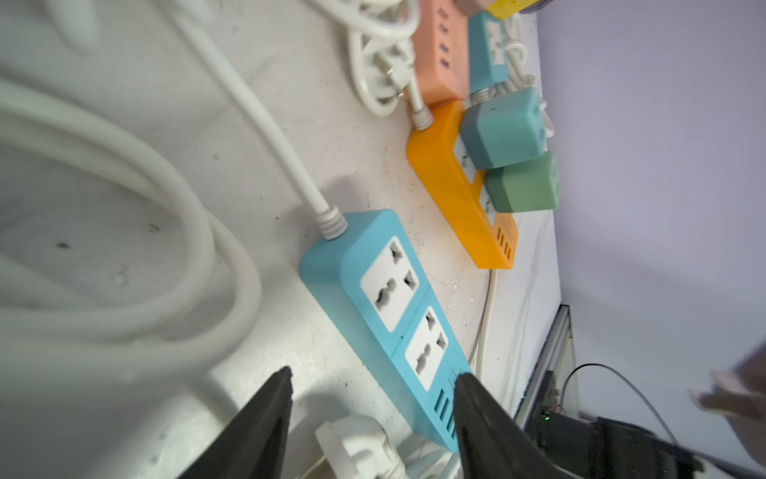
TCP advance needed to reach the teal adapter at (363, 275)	4 cm.
